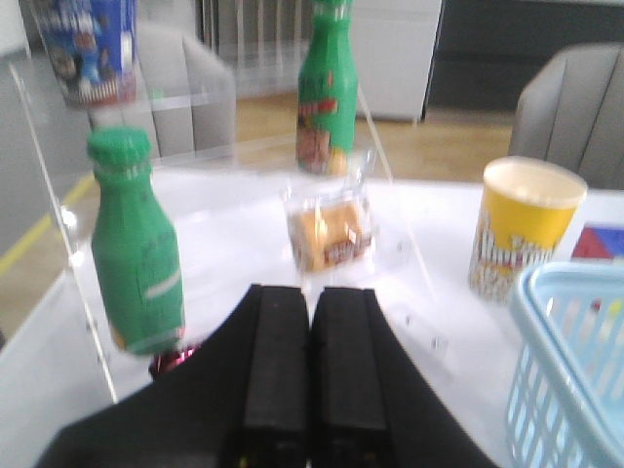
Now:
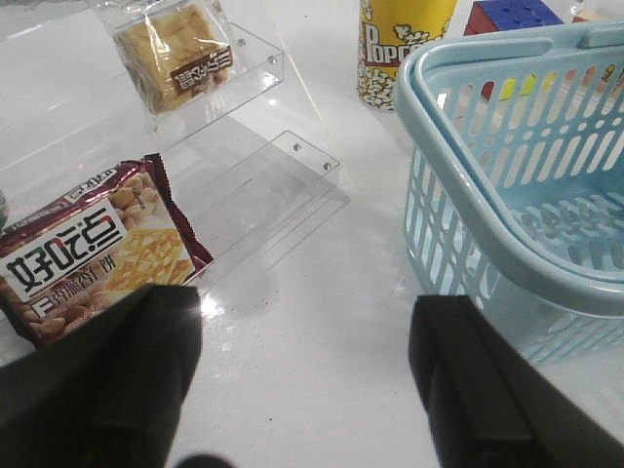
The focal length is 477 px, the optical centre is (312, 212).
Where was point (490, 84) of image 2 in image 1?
[599, 300]
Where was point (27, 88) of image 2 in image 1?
[199, 233]
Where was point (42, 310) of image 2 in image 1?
hidden
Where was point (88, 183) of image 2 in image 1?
hidden
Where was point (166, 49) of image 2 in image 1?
[324, 229]
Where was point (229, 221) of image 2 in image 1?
hidden
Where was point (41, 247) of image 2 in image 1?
hidden
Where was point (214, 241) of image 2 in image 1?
hidden
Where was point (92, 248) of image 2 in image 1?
hidden
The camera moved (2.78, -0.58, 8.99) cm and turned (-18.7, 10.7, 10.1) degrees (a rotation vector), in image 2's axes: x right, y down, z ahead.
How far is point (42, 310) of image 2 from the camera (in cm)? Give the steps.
Same point in image 1: hidden, so can't triangulate
Depth: about 32.5 cm
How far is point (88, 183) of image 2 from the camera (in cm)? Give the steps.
Same point in image 1: hidden, so can't triangulate
Depth: about 34.5 cm
